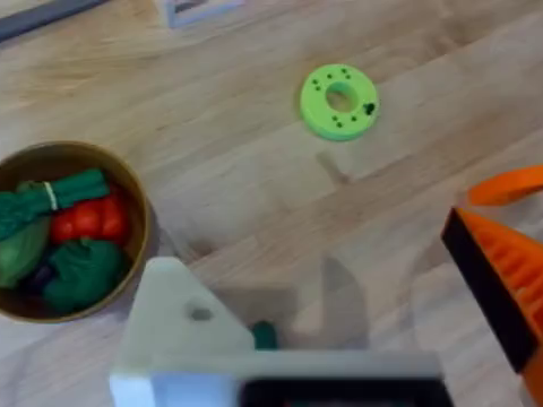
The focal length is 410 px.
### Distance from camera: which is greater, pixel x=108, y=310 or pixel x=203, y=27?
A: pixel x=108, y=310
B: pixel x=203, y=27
B

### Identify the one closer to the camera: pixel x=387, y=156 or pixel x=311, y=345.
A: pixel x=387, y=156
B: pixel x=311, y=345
B

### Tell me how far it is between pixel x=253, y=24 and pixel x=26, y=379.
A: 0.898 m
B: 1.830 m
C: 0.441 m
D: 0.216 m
C

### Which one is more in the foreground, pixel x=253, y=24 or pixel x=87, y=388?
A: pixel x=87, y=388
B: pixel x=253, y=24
A

